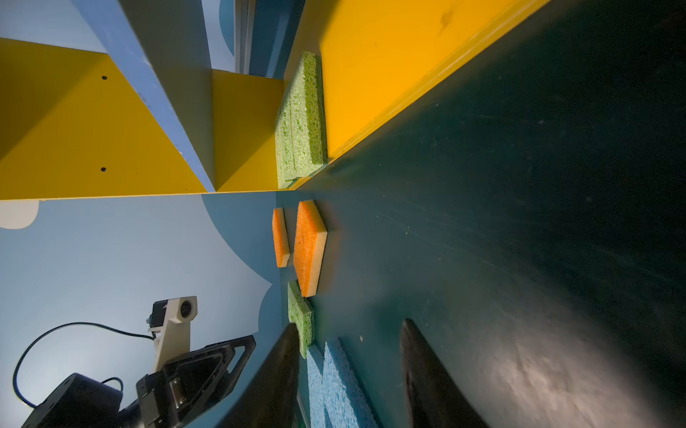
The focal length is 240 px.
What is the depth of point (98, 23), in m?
0.08
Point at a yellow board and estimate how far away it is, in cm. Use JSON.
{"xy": [77, 123], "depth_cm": 32.7}
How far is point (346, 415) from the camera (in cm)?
23.5
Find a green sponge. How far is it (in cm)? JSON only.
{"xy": [298, 306], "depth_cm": 38.6}
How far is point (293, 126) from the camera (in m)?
0.30
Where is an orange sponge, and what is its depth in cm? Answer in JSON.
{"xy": [311, 229], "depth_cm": 30.2}
